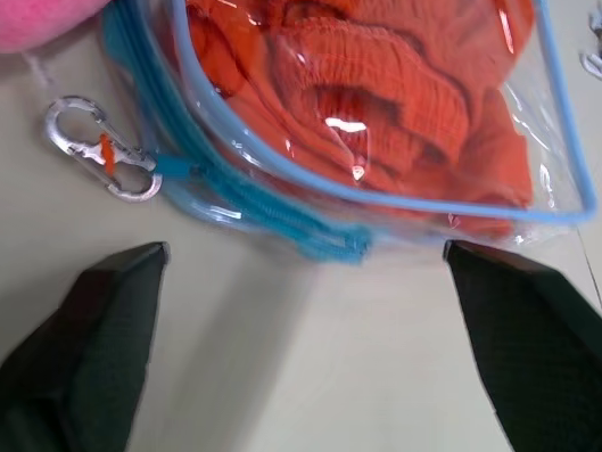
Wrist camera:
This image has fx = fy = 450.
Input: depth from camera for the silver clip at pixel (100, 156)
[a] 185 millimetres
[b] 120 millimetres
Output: b
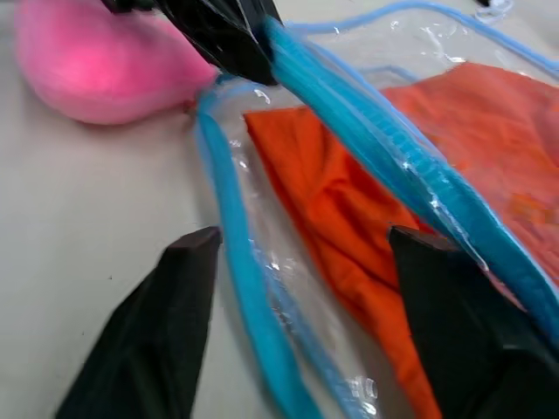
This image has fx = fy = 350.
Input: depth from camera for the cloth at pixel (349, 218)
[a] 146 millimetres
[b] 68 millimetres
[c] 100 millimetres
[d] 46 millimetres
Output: a
